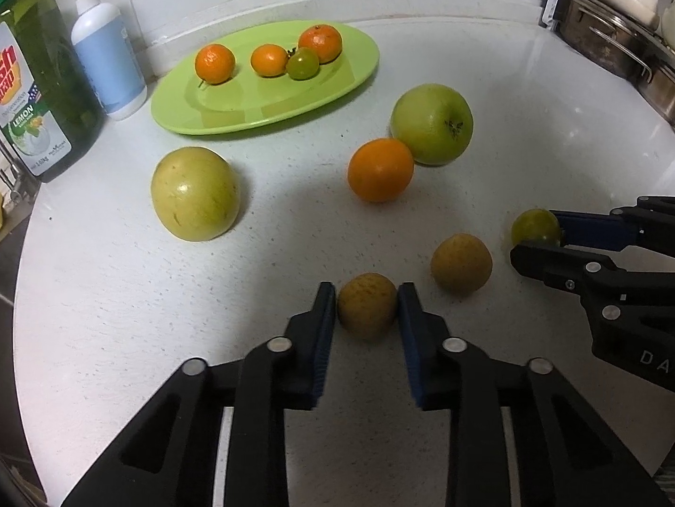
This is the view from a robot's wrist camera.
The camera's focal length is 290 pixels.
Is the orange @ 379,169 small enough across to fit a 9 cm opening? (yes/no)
Yes.
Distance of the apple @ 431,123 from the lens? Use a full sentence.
The distance from the camera to the apple @ 431,123 is 14.7 cm.
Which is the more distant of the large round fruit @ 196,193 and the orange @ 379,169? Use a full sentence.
Of the pair the large round fruit @ 196,193 and the orange @ 379,169, the one farther out is the orange.
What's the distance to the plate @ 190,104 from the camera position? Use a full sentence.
Along the camera's viewing axis, the plate @ 190,104 is 20.6 cm out.
